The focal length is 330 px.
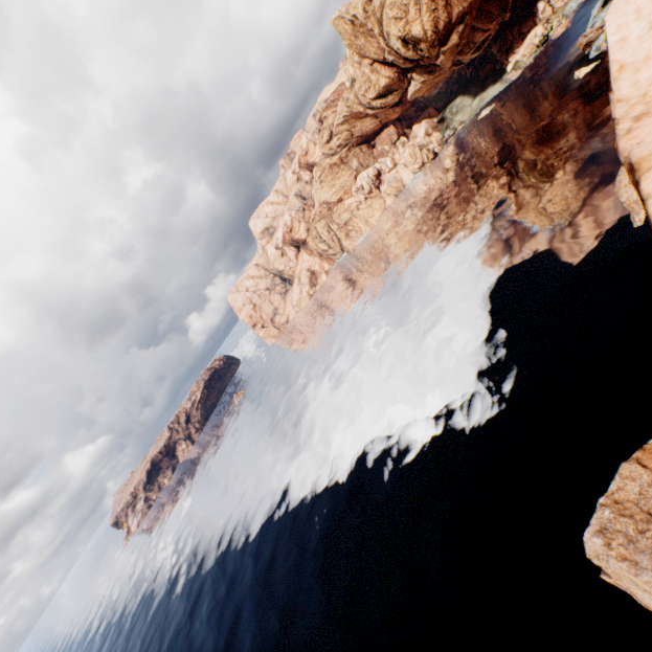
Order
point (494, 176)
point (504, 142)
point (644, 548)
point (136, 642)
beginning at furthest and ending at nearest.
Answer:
point (136, 642)
point (504, 142)
point (494, 176)
point (644, 548)

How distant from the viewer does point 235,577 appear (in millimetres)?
54500

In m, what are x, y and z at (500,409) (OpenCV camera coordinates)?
(16.57, 7.91, 31.74)

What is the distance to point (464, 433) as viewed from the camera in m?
33.7

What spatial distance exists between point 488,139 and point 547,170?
33477mm

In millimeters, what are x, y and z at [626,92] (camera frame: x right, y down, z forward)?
(17010, -13204, 18969)

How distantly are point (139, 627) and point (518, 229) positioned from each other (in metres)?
113

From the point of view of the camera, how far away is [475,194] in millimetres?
64361

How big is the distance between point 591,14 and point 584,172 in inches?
2246

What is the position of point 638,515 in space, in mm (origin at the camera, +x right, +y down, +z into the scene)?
(17603, 10634, 18893)

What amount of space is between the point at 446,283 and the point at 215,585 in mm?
65416

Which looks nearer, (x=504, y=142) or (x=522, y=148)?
(x=522, y=148)

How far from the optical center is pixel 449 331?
45621mm

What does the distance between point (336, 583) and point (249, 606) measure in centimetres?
1948

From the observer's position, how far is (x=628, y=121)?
19.6 m

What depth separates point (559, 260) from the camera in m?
36.7

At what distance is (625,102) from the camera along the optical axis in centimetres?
1922

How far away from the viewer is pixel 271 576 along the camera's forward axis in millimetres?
46543

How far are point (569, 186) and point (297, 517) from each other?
2300 inches

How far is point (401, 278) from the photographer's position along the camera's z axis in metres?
70.2

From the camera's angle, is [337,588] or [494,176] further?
[494,176]

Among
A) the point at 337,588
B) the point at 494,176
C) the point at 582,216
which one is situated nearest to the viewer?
the point at 337,588
